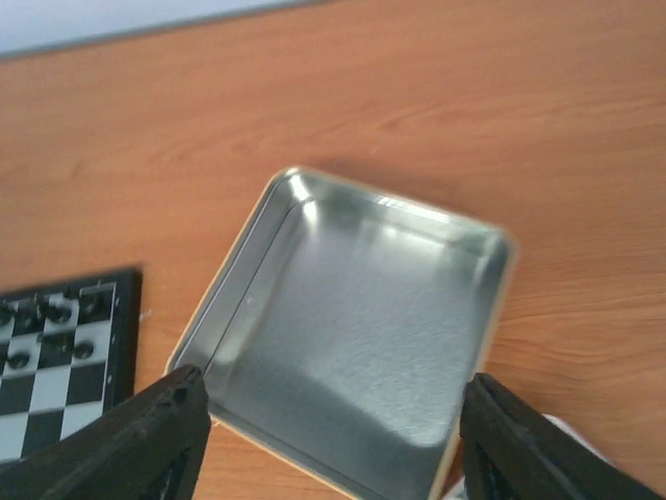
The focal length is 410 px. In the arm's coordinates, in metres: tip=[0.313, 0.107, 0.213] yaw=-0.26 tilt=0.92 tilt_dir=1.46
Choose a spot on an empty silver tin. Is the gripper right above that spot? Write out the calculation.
Empty silver tin: at (354, 313)
Going straight down, the gripper lands at: (398, 416)
Offset right in the image: about -0.029 m
Offset up in the image: about 0.074 m
Image right, in the arm's axes = (cos(yaw), sin(yaw)) = (cos(-0.26), sin(-0.26)) = (0.966, -0.257)
Image up, in the arm's axes = (-sin(yaw), cos(yaw)) = (0.257, 0.966)
Move = offset right * image right + offset up * image up = -0.029 * (0.966, -0.257) + 0.074 * (0.257, 0.966) = (-0.009, 0.079) m
Goal = tip + move = (0.313, 0.107) + (-0.009, 0.079) = (0.304, 0.186) m
Length of the move = sqrt((-0.009)^2 + 0.079^2) = 0.080 m
Lined up (within 0.02 m)? 0.080 >= 0.02, so no
